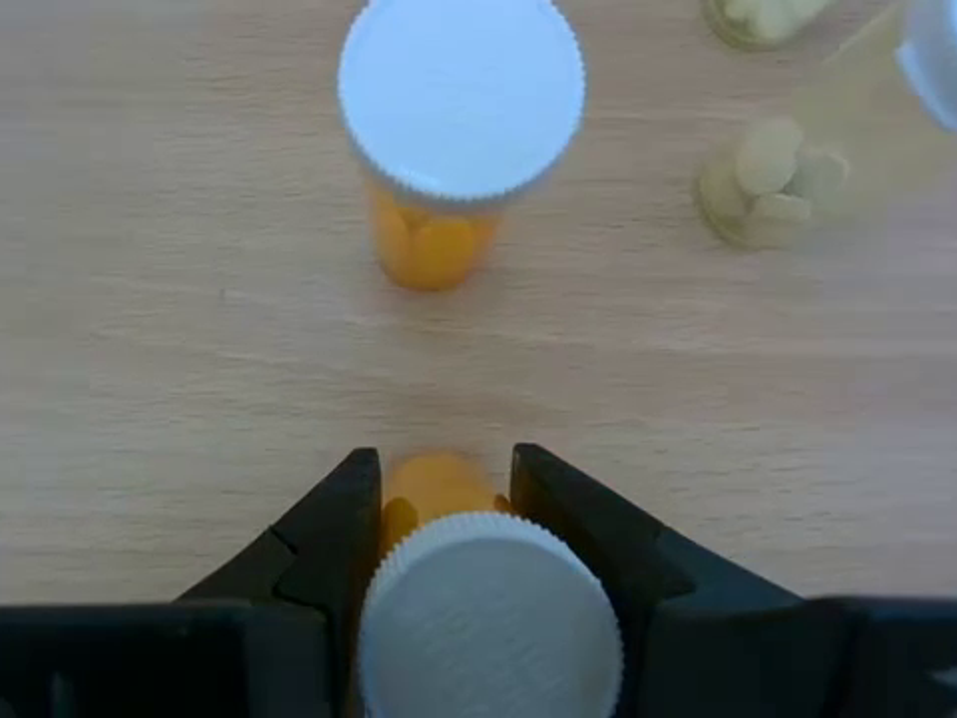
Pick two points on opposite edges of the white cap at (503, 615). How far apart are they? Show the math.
Real span ≈ 2.4 cm
Endpoints: (363, 615), (613, 615)
Span in pixels = 613 - 363 = 250 px
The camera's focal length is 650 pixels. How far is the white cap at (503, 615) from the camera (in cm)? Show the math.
Depth = focal length * real span / span in pixels = 650 * 2.4 / 250 = 6.2 cm
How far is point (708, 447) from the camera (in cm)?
12.4
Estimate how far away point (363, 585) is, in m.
0.076
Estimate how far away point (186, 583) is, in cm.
12.4
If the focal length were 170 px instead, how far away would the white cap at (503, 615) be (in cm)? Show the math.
Depth = focal length * real span / span in pixels = 170 * 2.4 / 250 = 1.6 cm
